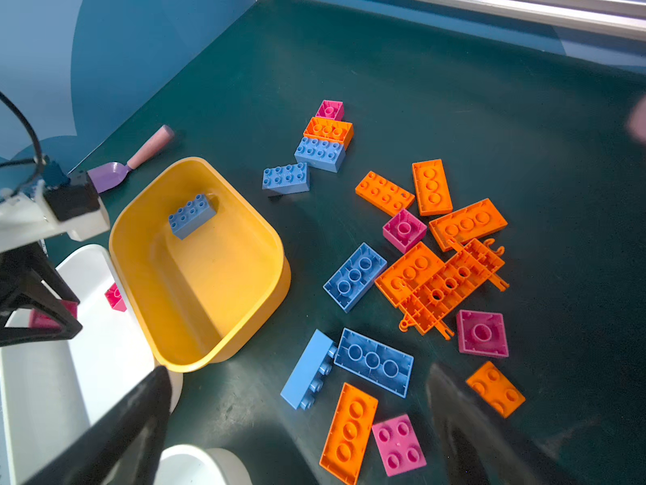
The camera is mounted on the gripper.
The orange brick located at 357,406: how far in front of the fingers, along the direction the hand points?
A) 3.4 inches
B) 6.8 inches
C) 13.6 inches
A)
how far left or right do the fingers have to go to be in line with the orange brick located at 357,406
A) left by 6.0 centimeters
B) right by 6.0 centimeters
B)
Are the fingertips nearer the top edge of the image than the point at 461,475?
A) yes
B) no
A)
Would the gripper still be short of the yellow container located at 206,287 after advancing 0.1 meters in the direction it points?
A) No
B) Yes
B)
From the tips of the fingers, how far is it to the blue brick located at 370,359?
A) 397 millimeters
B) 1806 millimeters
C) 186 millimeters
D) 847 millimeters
C)
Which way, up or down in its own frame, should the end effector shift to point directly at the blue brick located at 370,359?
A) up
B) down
B)
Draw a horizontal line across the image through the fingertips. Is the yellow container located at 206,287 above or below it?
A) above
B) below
A)
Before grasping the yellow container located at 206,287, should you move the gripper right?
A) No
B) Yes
A)
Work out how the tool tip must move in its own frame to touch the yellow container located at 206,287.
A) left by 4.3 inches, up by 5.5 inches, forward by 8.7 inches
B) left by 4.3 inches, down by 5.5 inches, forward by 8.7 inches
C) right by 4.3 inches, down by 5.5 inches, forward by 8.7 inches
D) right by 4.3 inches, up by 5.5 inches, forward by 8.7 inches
B)
